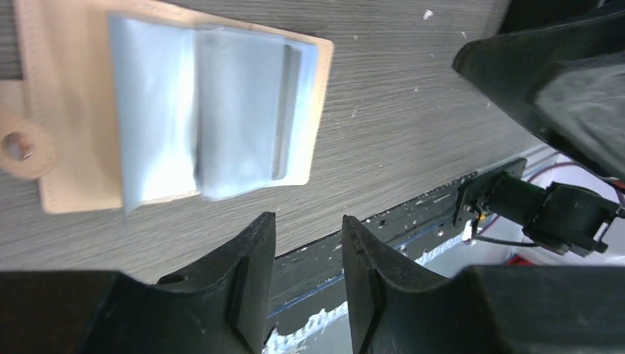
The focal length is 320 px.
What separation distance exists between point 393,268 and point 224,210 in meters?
0.163

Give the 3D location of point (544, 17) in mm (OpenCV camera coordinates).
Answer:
(230, -160, 311)

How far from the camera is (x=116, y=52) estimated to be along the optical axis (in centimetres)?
14.8

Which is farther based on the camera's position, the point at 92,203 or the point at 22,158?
the point at 92,203

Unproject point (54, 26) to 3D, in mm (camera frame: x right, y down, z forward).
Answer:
(-108, -64, 132)

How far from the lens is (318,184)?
267mm

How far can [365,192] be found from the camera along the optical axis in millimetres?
311

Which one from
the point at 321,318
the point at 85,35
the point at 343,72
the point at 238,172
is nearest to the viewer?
the point at 85,35

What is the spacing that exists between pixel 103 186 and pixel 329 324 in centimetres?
28.8

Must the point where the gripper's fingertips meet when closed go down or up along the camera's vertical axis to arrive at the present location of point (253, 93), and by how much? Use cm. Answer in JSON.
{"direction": "up", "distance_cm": 7.0}

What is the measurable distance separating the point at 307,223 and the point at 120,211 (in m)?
0.146

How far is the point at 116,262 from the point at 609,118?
0.241 meters

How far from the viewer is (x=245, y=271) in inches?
3.21

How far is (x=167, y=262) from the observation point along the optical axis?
0.210 m

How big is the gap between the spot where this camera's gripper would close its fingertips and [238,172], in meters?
0.080

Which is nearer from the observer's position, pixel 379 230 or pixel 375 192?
pixel 375 192

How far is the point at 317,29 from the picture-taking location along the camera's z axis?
20.8 cm

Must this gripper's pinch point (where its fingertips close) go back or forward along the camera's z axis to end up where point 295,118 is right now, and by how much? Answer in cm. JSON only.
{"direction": "forward", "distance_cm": 7.1}

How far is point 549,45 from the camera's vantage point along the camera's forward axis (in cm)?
14.3

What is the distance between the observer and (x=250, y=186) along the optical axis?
219mm

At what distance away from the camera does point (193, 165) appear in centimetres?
19.3

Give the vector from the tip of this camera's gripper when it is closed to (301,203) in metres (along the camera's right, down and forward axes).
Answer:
(-0.006, 0.003, 0.115)

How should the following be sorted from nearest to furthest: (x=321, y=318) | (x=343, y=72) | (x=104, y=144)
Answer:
1. (x=104, y=144)
2. (x=343, y=72)
3. (x=321, y=318)

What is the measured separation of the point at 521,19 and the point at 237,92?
319mm

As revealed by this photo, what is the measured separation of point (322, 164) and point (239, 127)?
0.275 ft

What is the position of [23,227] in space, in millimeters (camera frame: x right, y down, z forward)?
(-141, 24, 154)

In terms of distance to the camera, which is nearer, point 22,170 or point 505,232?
point 22,170
